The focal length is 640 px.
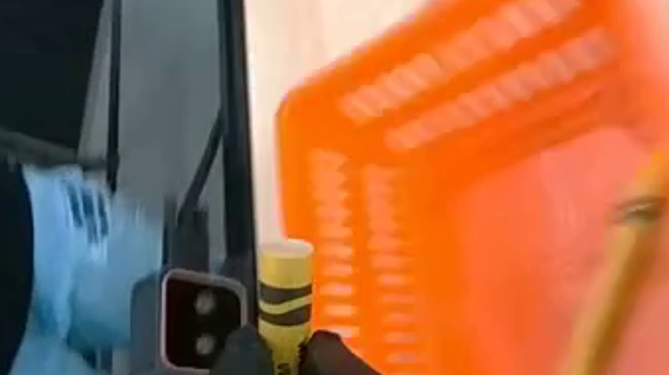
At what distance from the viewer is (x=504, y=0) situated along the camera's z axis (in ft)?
0.629

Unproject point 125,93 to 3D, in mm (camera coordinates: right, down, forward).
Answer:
(-710, -318, 2123)

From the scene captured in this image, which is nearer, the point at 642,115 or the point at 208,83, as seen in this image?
the point at 642,115

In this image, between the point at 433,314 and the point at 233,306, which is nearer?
the point at 433,314

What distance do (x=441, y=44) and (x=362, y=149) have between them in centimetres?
5.2

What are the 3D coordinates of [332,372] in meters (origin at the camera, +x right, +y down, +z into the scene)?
(0.000, 0.025, 0.086)

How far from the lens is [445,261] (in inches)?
9.27

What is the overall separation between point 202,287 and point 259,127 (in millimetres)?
93

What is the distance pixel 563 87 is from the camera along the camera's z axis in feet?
0.717

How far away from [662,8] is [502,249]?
8.9 centimetres

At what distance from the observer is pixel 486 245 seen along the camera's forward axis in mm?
227

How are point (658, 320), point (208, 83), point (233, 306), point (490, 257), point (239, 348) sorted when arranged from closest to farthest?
1. point (239, 348)
2. point (658, 320)
3. point (490, 257)
4. point (233, 306)
5. point (208, 83)

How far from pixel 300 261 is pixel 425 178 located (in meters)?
0.153

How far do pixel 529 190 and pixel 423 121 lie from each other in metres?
0.043

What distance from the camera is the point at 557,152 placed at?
8.66 inches

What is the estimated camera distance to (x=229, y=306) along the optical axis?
27.6 cm

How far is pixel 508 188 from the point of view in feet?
0.747

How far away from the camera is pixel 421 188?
9.86 inches

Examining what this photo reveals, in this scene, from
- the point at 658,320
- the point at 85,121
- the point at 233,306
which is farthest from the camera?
the point at 85,121

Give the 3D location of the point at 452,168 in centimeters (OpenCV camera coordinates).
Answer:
(4.2, -0.6, 24.4)

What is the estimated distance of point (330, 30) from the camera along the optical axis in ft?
1.017

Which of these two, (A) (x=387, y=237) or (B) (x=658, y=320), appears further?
(A) (x=387, y=237)

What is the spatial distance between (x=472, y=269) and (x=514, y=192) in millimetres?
29
